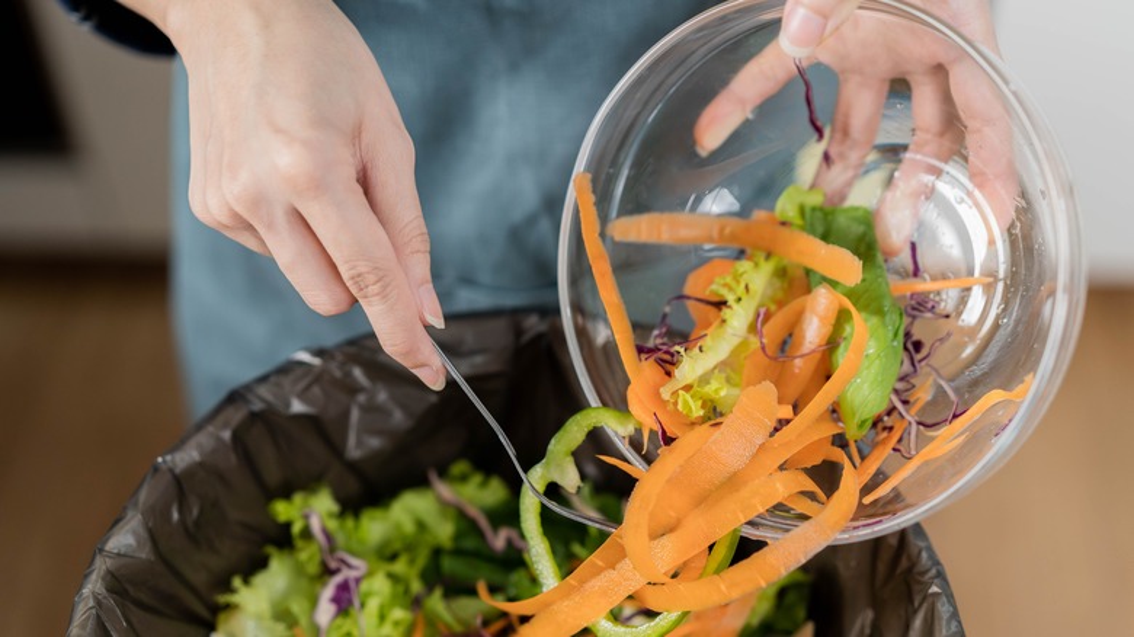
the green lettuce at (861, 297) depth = 60cm.
